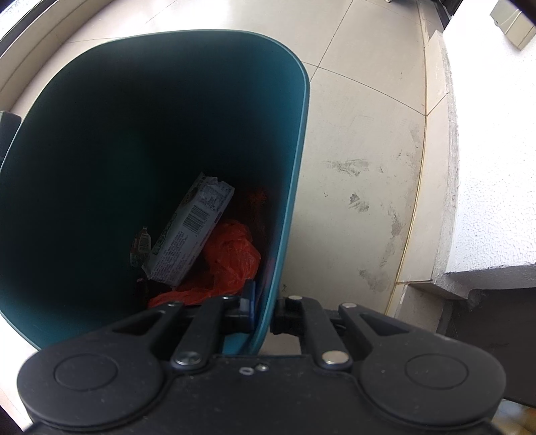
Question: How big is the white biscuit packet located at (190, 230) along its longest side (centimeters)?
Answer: 15.5

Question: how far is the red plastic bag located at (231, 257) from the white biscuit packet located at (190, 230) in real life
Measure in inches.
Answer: 2.5

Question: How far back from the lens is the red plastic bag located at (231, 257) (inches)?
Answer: 12.1

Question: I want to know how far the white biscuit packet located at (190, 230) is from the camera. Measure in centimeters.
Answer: 30.9

